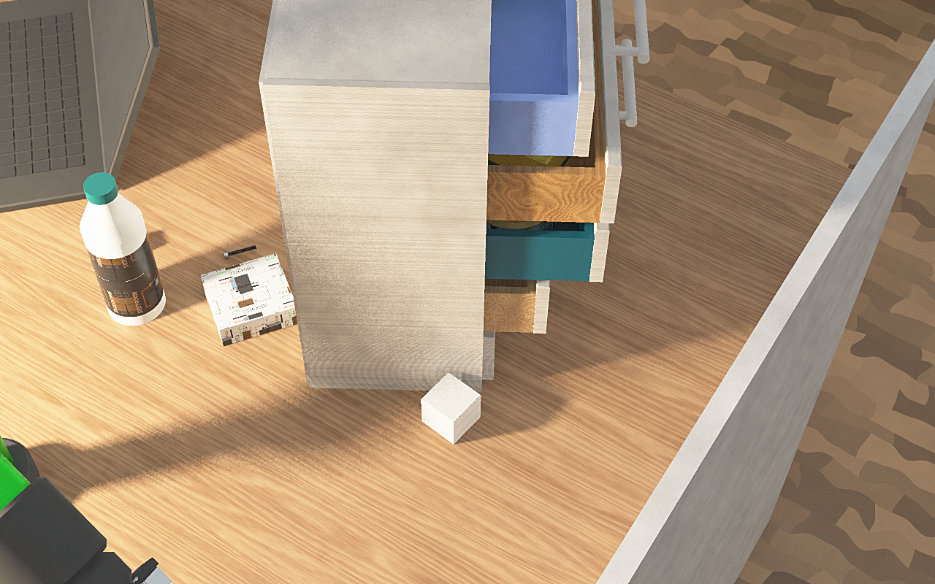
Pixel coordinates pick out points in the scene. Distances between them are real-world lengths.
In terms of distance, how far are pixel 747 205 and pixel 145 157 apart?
68.6cm

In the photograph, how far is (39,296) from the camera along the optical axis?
56.12 inches

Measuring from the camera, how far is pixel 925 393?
2328 millimetres

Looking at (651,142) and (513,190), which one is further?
(651,142)

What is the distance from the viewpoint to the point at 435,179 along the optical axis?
43.45 inches

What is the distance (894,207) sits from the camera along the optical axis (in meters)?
2.584

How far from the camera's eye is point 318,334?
128.4cm

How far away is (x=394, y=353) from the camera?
4.282 feet

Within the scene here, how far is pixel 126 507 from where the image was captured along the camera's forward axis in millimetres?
1274

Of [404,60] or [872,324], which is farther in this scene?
[872,324]

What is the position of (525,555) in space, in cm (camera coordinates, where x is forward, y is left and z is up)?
(124.7, -5.4, -24.4)

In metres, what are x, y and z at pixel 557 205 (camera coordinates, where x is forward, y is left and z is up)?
(1.143, -0.076, 0.073)

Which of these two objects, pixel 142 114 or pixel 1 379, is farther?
pixel 142 114

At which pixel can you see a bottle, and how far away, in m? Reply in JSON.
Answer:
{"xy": [120, 253], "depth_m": 1.311}

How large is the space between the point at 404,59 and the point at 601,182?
19.9cm

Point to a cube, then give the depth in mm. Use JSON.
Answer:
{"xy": [451, 408], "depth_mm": 1295}

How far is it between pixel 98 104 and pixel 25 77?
108 mm

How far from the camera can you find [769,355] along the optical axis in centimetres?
114.5

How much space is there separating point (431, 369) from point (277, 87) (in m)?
0.394
